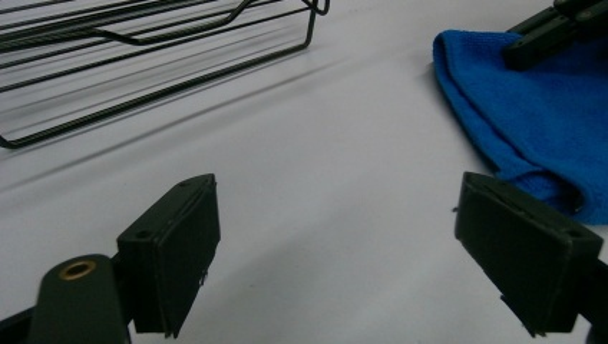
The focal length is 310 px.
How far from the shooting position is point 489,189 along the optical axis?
0.084 m

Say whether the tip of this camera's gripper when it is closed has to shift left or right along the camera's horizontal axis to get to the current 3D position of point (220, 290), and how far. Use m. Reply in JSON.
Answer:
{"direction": "left", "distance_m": 0.046}

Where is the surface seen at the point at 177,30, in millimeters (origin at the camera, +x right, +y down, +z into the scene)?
(-92, -103, 225)

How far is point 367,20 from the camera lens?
280 mm

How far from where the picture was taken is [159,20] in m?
0.248

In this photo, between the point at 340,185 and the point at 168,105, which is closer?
the point at 340,185

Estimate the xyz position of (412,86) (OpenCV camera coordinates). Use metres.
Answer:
(0.079, -0.063, 0.229)

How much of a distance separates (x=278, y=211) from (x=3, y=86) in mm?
184

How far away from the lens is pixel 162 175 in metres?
0.163

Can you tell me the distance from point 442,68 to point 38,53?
0.284 meters

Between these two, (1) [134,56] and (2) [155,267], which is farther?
(1) [134,56]

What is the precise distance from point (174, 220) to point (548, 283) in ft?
0.273

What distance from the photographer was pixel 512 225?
0.075m

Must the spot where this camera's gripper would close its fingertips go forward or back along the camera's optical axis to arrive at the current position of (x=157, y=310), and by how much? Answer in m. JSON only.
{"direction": "back", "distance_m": 0.048}

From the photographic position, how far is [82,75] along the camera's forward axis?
20.2 cm

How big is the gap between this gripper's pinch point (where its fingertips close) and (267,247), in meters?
0.051

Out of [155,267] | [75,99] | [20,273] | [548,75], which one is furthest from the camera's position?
[548,75]

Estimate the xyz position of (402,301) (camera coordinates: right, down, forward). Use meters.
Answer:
(0.043, 0.057, 0.137)

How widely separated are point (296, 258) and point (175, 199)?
0.257 ft

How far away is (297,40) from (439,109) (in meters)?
0.122

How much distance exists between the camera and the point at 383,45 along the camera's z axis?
258 mm

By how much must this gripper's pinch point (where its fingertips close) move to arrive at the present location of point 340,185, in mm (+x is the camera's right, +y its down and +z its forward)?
(10, 0, 57)

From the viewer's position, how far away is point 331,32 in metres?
0.262

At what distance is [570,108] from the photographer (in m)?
0.221

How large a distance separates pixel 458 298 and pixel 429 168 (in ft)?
0.243

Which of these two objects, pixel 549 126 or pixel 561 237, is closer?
pixel 561 237

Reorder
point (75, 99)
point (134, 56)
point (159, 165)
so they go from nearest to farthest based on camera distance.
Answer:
point (159, 165), point (75, 99), point (134, 56)
